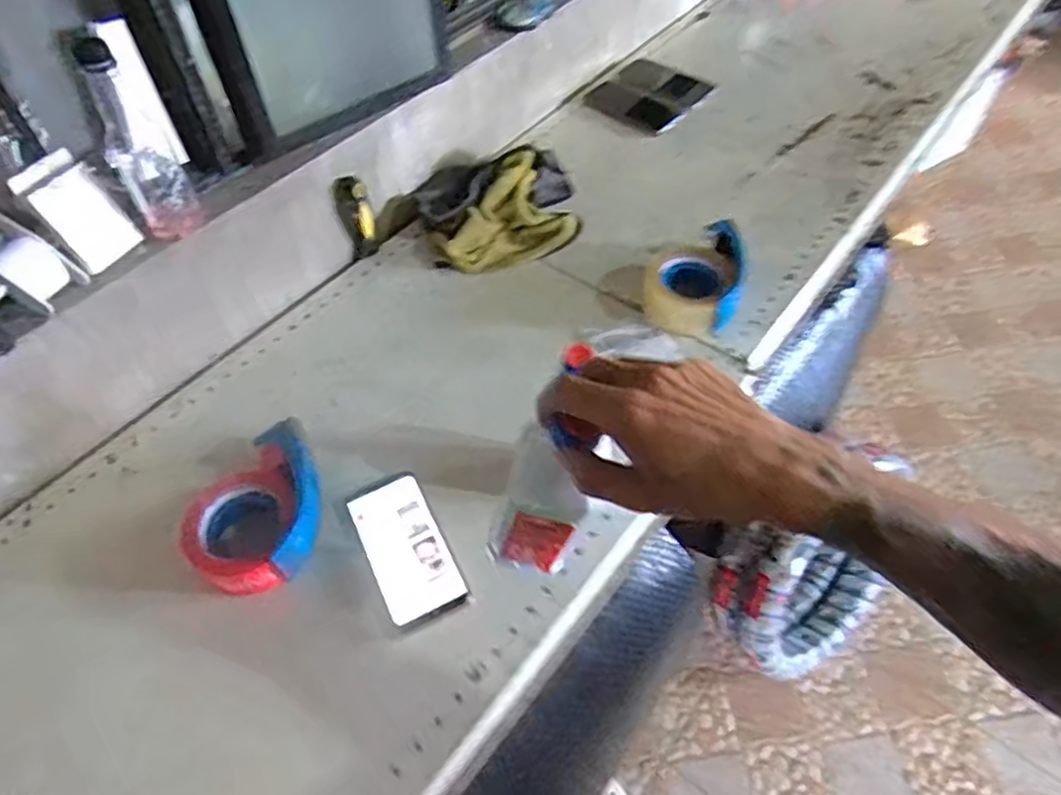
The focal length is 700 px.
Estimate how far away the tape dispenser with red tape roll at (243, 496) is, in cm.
68.7
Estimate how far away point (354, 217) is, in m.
0.90
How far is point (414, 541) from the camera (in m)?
0.69
